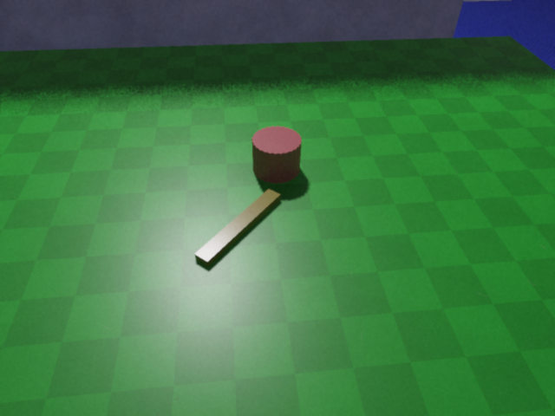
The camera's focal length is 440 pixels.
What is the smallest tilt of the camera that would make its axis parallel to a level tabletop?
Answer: about 42°
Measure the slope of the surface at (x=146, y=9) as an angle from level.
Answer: about 90°
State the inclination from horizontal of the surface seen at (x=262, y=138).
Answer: about 0°
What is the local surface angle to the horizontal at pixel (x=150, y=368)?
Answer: about 0°
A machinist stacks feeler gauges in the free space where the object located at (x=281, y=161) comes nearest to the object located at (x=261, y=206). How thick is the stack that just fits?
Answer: about 0.5 in
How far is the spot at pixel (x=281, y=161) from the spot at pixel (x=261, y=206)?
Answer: about 1.6 in
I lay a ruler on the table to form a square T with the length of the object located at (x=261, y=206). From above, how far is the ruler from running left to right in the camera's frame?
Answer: about 34°
